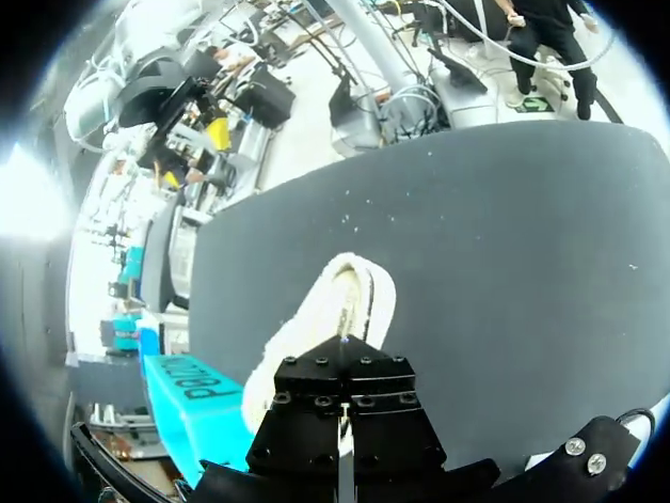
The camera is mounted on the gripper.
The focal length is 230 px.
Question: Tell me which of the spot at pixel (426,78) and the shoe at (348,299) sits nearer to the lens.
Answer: the shoe at (348,299)

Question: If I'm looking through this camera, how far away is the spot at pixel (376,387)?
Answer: 68 mm

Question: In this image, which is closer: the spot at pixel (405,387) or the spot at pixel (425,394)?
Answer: the spot at pixel (405,387)

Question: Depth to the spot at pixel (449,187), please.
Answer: 227 mm

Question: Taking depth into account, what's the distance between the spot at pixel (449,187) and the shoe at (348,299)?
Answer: 170 mm

